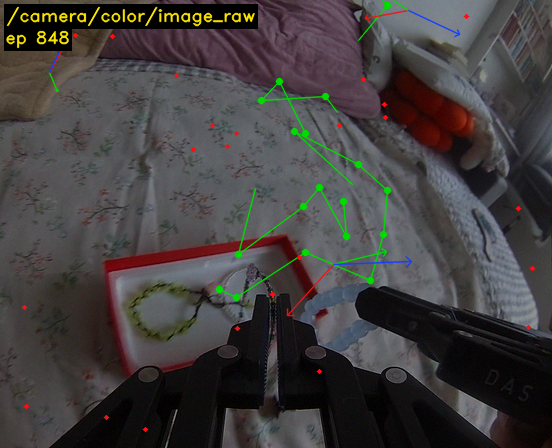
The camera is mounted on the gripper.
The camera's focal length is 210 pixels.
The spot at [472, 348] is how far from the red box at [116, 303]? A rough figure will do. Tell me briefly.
That's roughly 0.22 m.
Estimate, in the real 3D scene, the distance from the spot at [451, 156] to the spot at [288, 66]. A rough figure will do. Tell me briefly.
About 0.74 m.
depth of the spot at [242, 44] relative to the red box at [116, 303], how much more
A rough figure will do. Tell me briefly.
Something like 0.33 m.
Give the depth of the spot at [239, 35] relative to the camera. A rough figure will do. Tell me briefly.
Maybe 0.48 m.
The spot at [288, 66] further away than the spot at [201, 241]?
Yes
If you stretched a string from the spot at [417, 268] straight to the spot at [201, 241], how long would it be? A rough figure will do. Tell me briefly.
roughly 0.37 m
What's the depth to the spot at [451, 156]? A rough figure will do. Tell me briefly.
0.81 m from the camera.
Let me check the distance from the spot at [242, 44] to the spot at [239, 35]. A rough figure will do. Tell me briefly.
That's roughly 0.03 m.
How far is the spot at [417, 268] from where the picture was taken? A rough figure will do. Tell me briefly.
Around 0.41 m.
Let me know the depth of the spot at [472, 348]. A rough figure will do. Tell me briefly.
Estimated at 0.06 m.
